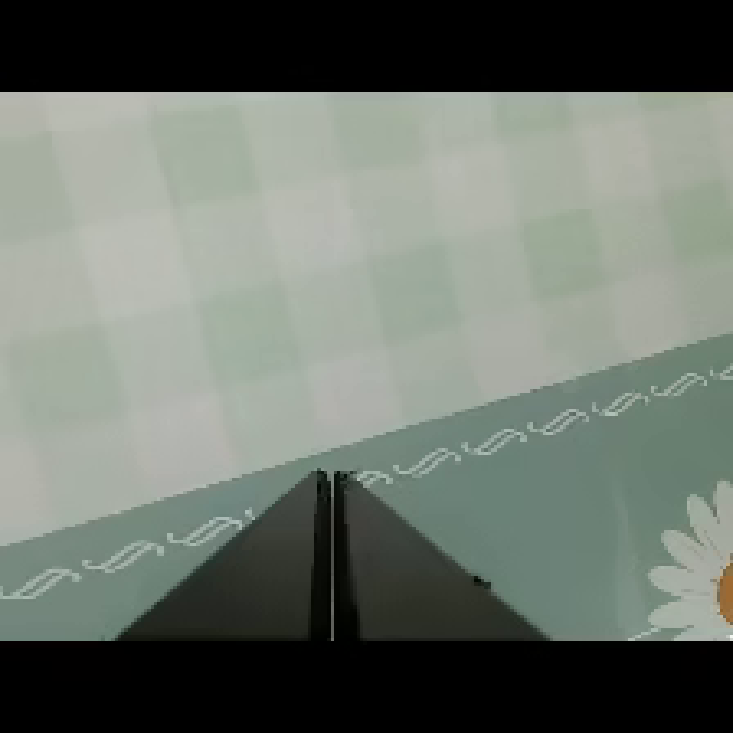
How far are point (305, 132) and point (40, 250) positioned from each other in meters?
0.12

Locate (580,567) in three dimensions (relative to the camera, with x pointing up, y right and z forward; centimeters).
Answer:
(-9.1, 11.6, 38.0)

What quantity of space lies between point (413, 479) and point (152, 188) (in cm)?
17.1

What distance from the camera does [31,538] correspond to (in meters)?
0.32

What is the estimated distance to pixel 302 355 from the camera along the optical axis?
34.5 cm

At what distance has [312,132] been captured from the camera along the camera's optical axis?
1.130 ft

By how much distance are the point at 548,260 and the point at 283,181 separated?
0.13 meters

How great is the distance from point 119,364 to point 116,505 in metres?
0.06

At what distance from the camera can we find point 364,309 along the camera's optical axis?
0.35 m

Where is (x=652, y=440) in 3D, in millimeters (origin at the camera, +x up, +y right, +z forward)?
(-30, 154, 390)

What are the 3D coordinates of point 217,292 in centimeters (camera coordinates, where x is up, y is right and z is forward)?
(3.7, -5.3, 33.5)

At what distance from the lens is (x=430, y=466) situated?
361 millimetres

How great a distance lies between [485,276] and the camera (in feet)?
1.20

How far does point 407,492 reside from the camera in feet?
1.17

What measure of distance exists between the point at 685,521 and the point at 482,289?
0.16 m

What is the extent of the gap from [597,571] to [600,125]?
217 mm

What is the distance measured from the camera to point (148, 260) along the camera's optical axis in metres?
0.33

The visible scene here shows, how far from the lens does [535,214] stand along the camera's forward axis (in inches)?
14.68
